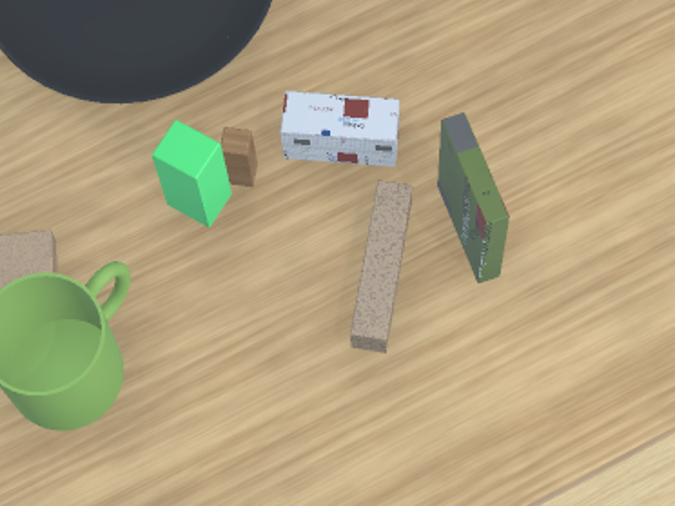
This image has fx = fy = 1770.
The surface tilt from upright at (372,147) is 1°.
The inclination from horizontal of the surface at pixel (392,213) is 0°.
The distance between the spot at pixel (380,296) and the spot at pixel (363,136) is 0.109 metres.
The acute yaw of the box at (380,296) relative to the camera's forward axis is 15°.
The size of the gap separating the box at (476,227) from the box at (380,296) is 0.020 metres.
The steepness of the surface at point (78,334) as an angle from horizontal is 0°.
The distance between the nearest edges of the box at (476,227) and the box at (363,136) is 0.032 metres.
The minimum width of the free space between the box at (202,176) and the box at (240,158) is 0.005 metres.
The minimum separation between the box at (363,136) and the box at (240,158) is 0.019 metres.
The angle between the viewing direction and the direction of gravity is 20°.
